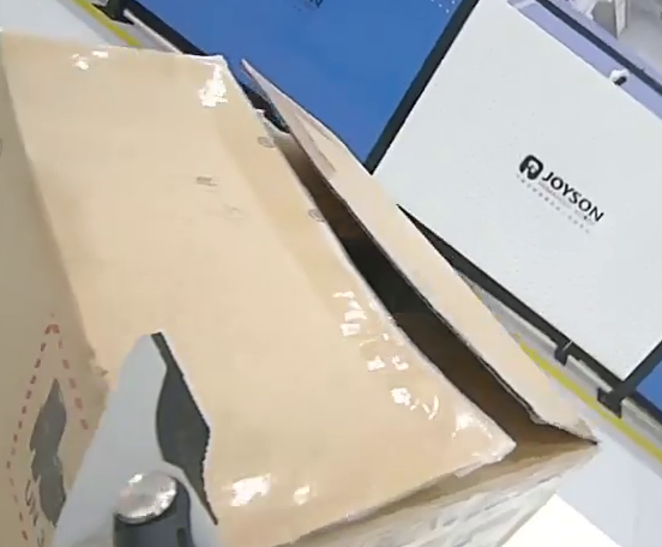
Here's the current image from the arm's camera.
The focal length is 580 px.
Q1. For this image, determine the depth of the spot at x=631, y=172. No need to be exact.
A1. 2.1 m.

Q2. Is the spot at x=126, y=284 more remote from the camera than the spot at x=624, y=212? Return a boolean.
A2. False

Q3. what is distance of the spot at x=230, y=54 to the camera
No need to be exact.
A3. 2.9 m.

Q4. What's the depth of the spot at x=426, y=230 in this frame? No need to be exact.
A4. 2.6 m.

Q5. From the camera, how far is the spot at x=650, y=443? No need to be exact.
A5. 2.1 m.

